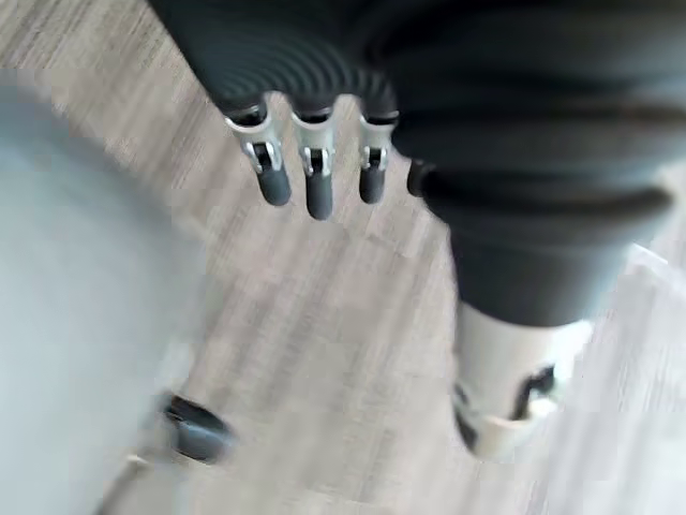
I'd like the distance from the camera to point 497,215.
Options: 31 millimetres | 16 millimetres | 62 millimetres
62 millimetres
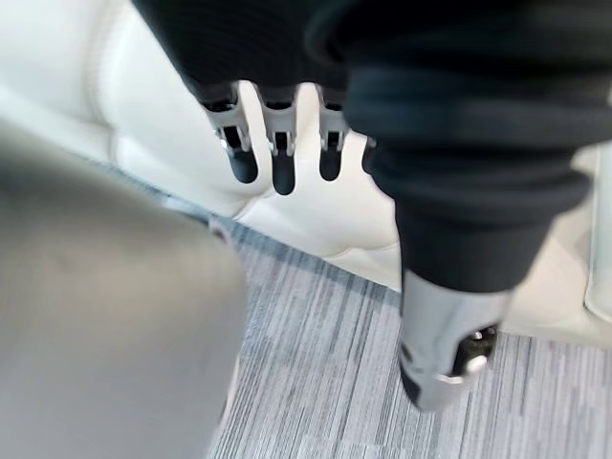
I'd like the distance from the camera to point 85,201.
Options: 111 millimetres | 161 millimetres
161 millimetres
